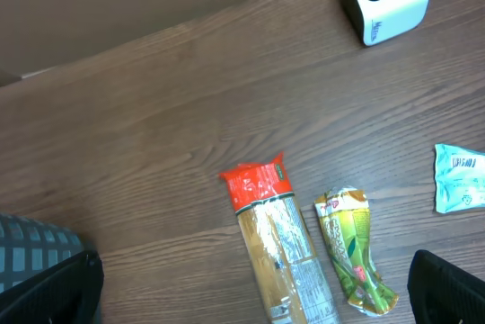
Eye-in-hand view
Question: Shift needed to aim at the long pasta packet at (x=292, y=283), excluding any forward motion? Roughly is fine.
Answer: Right: 48 millimeters, then down: 199 millimeters.

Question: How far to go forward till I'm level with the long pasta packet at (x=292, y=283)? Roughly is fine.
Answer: Roughly 170 millimeters.

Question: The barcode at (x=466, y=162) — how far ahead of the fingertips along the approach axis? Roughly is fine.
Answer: Roughly 256 millimeters.

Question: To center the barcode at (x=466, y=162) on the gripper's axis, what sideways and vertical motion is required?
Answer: Right: 271 millimeters, then down: 87 millimeters.

